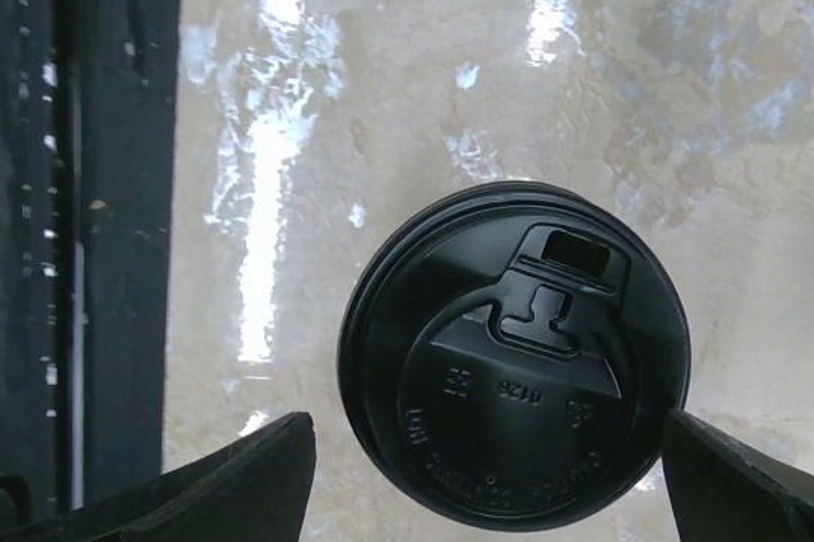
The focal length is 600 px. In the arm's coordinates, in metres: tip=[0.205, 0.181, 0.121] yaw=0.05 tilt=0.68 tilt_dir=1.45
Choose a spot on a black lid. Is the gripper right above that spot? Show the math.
Black lid: pixel (515, 351)
Going straight down, the gripper lands at: (486, 424)
Error right in the picture ~ 0.006 m
Error up in the picture ~ 0.020 m
Picture right, in the arm's axes = (cos(yaw), sin(yaw)) = (cos(0.05), sin(0.05)) = (0.999, 0.050)
Picture up, in the arm's axes = (-sin(yaw), cos(yaw)) = (-0.050, 0.999)
Move = error right * picture right + error up * picture up = 0.006 * (0.999, 0.050) + 0.020 * (-0.050, 0.999) = (0.005, 0.020) m
Goal = tip + move = (0.205, 0.181) + (0.005, 0.020) = (0.210, 0.201) m
Distance to move = sqrt(0.005**2 + 0.020**2) = 0.021 m
Lined up (within 0.02 m)? 0.021 >= 0.02, so no
